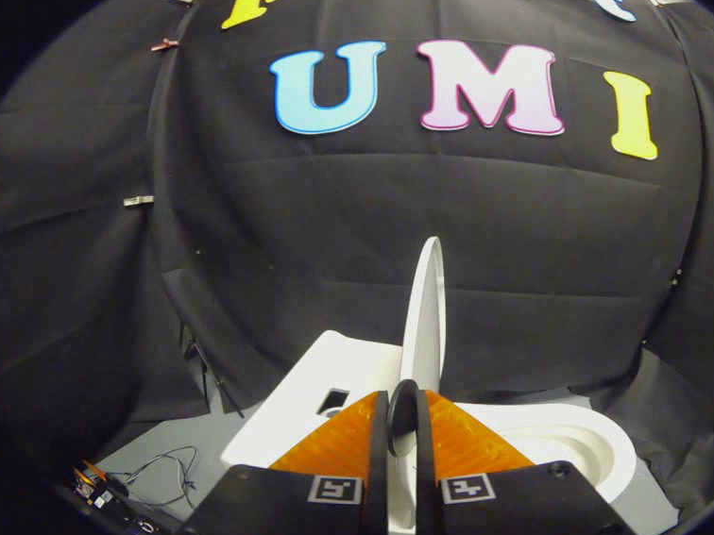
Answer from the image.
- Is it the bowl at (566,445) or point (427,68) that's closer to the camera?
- That would be the bowl at (566,445).
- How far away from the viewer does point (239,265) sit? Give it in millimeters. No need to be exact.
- Its depth is about 1030 millimeters.
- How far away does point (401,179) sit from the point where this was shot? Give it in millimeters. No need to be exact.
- Roughly 766 millimeters.
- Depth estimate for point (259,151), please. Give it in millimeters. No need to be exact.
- Estimated at 830 millimeters.
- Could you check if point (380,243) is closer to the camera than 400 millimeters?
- no
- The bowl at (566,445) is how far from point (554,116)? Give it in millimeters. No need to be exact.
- Around 958 millimeters.
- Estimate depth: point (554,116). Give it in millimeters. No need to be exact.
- It's roughly 565 millimeters from the lens.
